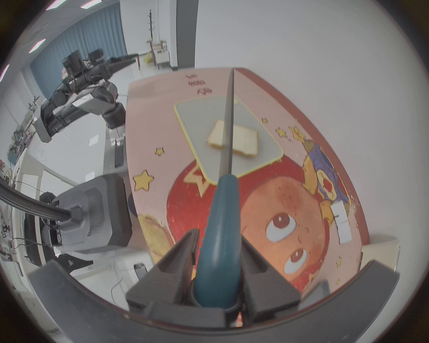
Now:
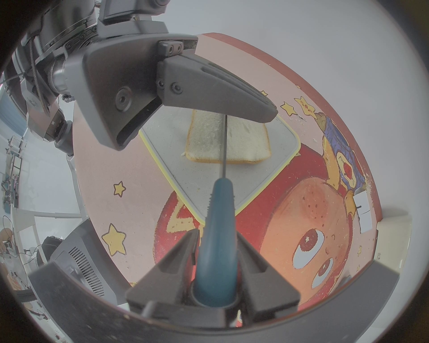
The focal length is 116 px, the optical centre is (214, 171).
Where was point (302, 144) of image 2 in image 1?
[284, 155]
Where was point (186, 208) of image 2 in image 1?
[200, 170]
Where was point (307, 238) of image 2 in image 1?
[279, 218]
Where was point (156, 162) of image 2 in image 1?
[188, 142]
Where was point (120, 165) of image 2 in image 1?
[164, 139]
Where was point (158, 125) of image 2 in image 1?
[194, 123]
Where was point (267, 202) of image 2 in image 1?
[250, 181]
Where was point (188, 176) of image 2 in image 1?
[206, 154]
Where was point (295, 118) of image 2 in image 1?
[285, 139]
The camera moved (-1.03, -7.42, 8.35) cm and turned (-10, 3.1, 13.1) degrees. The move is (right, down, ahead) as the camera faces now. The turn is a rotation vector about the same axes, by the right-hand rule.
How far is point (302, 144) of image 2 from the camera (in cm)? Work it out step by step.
Match in image 1: (284, 155)
Lens distortion: too large to triangulate
Estimated depth ≈ 17.0 cm
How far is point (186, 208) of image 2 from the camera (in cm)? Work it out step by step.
Match in image 1: (200, 170)
Lens distortion: small
Without the rotation = (200, 170) rotated by (10, -3.1, -13.1) degrees = (191, 154)
Shift in y = 154 − 208 = -54 px
Pixels from centre = 154 − 171 = -17 px
Depth = (focal length × move down − pixels from centre × move ahead) / shift = (116 × (-7.42) − (-17) × 8.35) / (-54) = (-860.72 − (-141.95)) / (-54) = -718.77 / (-54) = 13.3 cm
